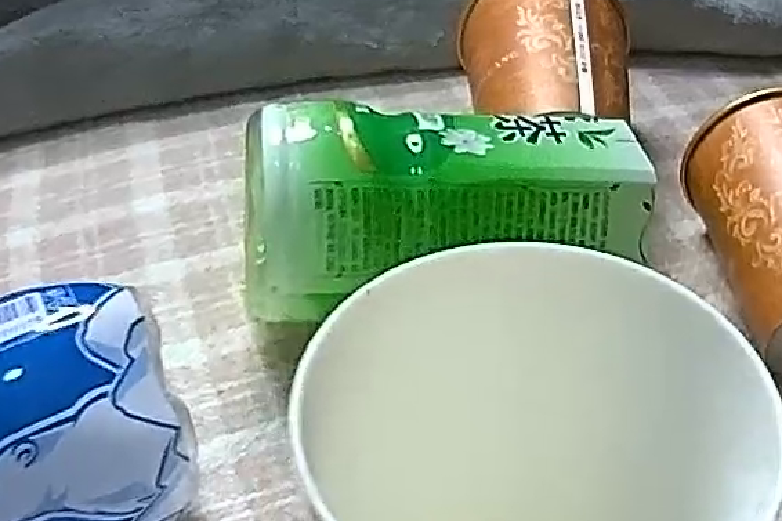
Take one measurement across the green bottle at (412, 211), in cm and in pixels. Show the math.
Actual size ≈ 11.5 cm
Edge pixels: (246, 211), (651, 211)
Apparent size = 651 − 246 = 405 px
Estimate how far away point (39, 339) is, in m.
0.159
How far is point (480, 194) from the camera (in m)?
0.231
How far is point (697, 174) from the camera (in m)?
0.289
